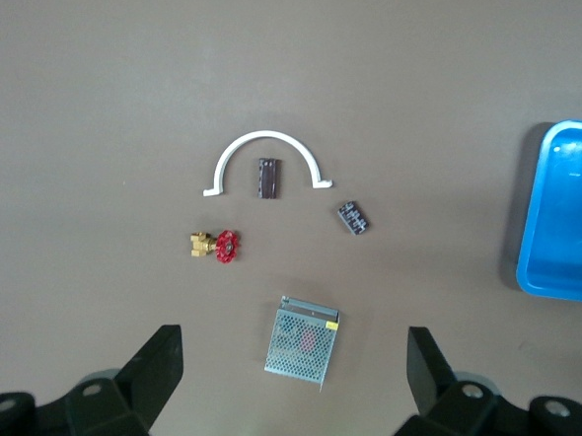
How far left or right should I steer the arm to line up with the small dark component located at (349,213)? Measure in centimetres.
right by 5.6 centimetres
Please tell me how far I should go up or down in the end effector's frame to center on the small dark component located at (349,213). Measure in centimetres.
up by 1.0 centimetres
Along the approach direction, how far must the gripper still advance to reach the small dark component located at (349,213)? Measure in centimetres.
42.0 centimetres
